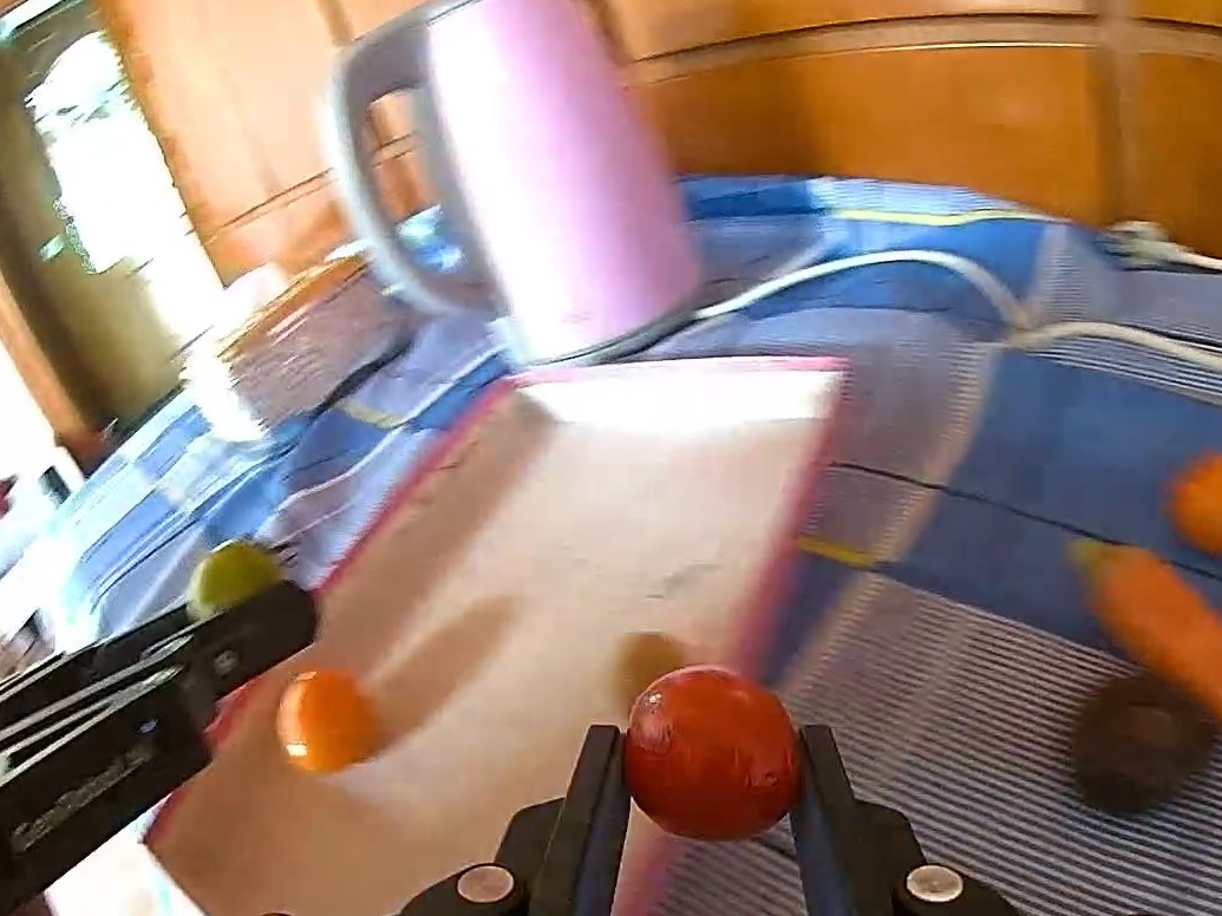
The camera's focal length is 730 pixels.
Suppose each object is pasted where the other one was. Is the red fruit at pixel [713, 751] now to the right or left of the carrot?
right
Seen from behind a backlit sign showing this photo, does the carrot appear to the left or right of the orange fruit at pixel [324, 719]?
left
Left or right: which direction should I push the orange fruit at pixel [324, 719] to widen its gap from the photo's centre line?
left
For a time-of-flight sensor at the lens, would the carrot or the red fruit at pixel [713, 751] return its echo earlier? Answer the red fruit at pixel [713, 751] or the carrot.
the red fruit
